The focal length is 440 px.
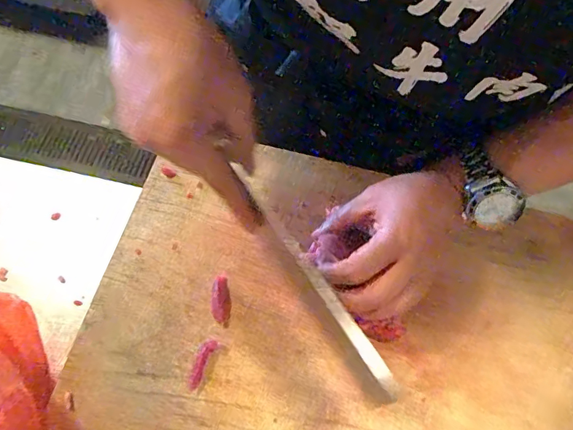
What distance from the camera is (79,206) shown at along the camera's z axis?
446 mm

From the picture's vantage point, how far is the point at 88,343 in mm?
364

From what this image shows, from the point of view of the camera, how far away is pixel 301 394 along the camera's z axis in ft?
1.13

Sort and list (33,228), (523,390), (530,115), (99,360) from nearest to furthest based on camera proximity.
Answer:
(530,115) < (523,390) < (99,360) < (33,228)

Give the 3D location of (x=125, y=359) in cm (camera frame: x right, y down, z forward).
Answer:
(-12.7, 11.5, 36.2)

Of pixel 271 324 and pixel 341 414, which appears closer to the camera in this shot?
pixel 341 414

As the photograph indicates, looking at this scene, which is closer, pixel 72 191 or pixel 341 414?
pixel 341 414

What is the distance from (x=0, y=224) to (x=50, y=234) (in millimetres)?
53

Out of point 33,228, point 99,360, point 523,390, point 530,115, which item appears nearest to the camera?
point 530,115

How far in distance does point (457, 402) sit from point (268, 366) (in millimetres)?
148

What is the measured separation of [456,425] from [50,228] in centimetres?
39.7

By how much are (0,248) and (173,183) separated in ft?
0.58

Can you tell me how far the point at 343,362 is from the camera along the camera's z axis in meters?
0.35

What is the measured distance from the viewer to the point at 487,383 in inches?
13.17

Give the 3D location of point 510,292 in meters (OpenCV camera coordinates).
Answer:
(0.189, 0.065, 0.364)

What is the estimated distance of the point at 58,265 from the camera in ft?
1.39

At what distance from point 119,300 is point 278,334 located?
13.5cm

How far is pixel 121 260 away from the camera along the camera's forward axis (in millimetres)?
391

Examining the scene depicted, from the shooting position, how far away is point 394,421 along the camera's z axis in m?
0.33

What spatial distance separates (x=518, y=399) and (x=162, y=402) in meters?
0.27

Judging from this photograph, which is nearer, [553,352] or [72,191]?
[553,352]

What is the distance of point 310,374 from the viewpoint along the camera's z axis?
0.35 m

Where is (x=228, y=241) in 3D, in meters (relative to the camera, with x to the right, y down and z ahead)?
(-0.051, 0.023, 0.396)
